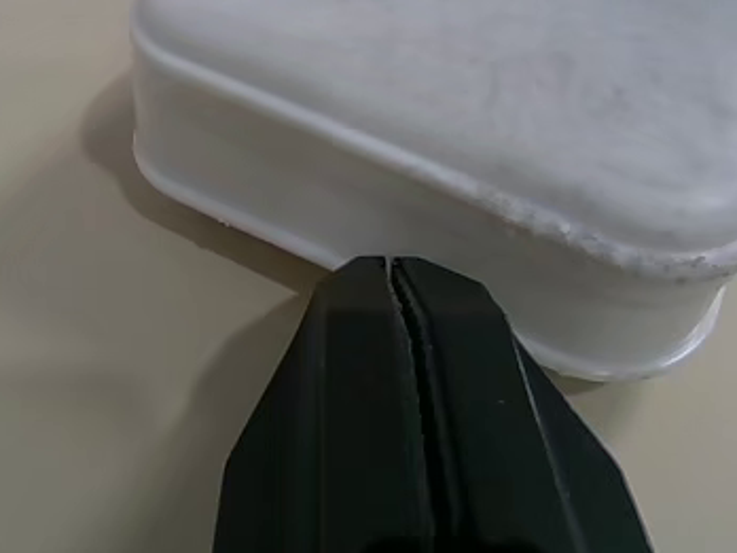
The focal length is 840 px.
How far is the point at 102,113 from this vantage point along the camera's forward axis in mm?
127

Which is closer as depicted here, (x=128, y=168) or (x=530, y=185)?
(x=530, y=185)

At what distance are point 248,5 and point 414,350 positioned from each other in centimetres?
5.1

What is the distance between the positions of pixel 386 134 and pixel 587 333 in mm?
32

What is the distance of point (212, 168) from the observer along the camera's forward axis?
0.102 m

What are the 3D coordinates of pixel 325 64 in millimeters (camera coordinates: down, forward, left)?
(-24, 93, 5)

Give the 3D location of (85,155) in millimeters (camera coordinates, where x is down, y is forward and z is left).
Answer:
(-18, 120, 41)

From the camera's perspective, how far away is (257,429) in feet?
0.226

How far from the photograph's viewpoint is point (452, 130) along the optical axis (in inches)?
3.48

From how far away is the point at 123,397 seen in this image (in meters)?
0.095

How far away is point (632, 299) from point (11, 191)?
8.2 centimetres

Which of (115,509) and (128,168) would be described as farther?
(128,168)

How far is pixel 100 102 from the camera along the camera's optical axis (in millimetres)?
128

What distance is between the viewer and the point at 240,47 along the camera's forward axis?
9.4 cm

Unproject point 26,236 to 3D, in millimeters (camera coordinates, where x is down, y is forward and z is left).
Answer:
(-5, 109, 45)

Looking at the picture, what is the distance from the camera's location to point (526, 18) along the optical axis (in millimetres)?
107

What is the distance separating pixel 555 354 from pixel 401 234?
2.3 cm

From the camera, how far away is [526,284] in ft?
0.304
